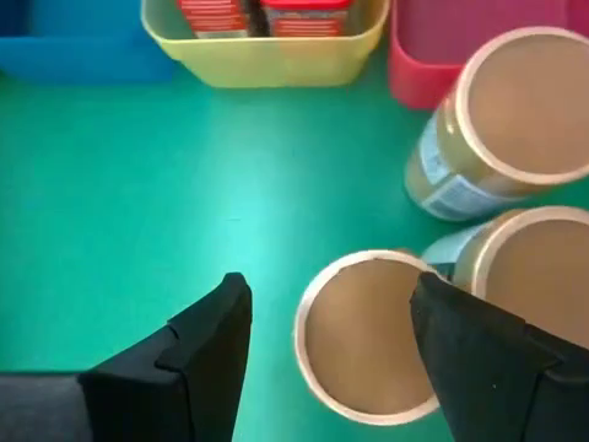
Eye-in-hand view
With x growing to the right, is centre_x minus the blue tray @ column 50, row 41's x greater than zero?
yes
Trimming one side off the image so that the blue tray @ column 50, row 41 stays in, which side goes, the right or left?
right
